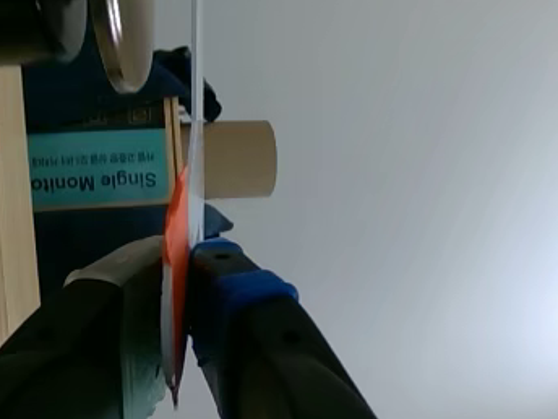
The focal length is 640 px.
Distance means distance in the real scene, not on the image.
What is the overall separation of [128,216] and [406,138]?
81.5cm

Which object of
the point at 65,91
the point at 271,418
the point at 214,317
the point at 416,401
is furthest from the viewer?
the point at 416,401

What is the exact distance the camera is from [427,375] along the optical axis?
191.9cm

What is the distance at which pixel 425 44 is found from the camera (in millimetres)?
1120

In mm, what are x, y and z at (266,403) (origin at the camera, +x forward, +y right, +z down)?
(85, -2, 26)

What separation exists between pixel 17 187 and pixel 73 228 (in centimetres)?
8.6

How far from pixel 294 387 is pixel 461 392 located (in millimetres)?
2080

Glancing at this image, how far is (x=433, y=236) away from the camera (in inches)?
57.48

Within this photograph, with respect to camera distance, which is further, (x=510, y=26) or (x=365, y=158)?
(x=365, y=158)

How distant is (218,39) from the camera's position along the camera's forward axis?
3.583 feet

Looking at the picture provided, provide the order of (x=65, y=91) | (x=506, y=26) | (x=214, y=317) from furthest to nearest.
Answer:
1. (x=506, y=26)
2. (x=65, y=91)
3. (x=214, y=317)

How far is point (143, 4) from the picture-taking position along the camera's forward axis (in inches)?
5.27

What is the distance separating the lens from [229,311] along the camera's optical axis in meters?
0.10

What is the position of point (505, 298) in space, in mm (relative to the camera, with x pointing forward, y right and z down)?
(1640, 577, 228)

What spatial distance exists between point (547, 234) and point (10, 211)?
1.30 meters

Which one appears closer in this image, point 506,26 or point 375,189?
point 506,26

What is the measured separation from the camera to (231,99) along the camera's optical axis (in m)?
1.18

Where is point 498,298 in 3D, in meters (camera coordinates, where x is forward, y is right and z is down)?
(1.640, 0.560, 0.227)

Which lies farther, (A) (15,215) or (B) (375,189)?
(B) (375,189)

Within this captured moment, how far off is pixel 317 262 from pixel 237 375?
142.3 centimetres

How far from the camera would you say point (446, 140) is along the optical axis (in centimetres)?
126.5

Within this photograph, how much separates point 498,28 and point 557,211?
1.632 ft

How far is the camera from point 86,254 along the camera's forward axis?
0.54m
